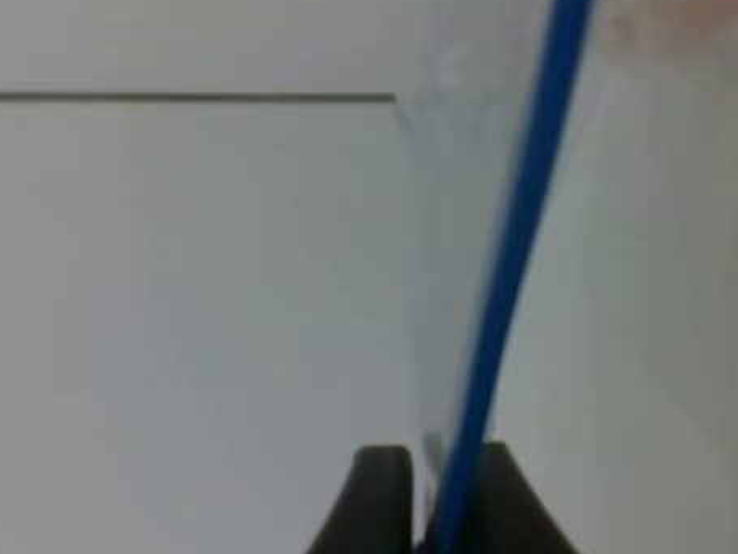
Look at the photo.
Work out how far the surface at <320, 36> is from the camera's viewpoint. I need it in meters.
0.387 m
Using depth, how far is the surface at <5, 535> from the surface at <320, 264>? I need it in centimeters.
19.2 cm
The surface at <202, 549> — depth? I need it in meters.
0.477 m
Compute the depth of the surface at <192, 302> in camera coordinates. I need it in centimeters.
43.3 cm
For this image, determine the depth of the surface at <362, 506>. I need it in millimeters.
103 mm
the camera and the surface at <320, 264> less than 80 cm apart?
Yes
